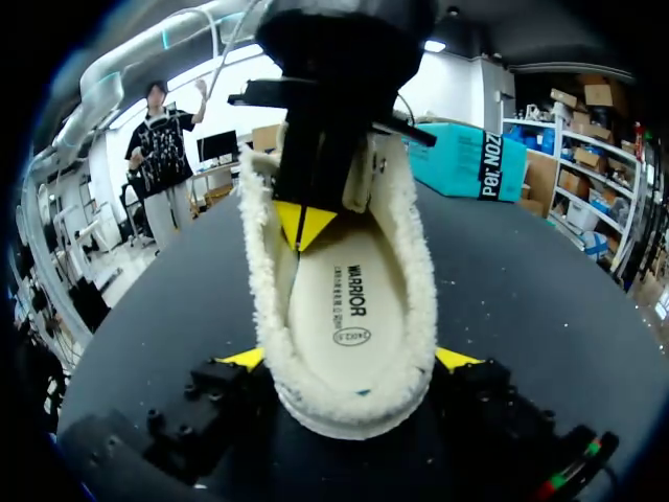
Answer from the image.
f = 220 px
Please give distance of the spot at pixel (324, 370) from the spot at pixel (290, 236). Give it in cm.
About 9.4 centimeters apart.
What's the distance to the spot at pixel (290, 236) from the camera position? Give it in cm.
It's roughly 14.0 centimeters from the lens.
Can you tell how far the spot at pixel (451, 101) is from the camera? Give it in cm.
About 254.5 centimeters from the camera.
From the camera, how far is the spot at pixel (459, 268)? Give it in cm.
18.2 centimeters from the camera.
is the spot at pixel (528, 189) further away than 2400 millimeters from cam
No.
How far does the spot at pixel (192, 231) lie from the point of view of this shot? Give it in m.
Roughly 0.292 meters from the viewpoint.
